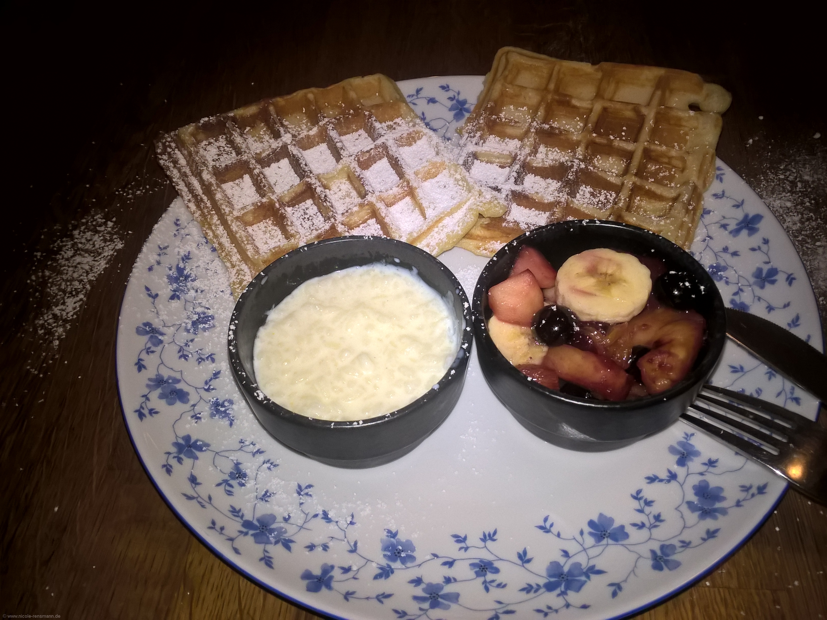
To grasp the black ceramic bowl near (582, 411), the gripper must open about 8.4 cm.
The estimated length of the red fruit piece near (589, 371) is 3.1 cm.
Width-wise, the cooked apple piece near (661, 342) comes in at 2.8 cm.
The true width of the blueberry near (678, 290) is 1.7 cm.
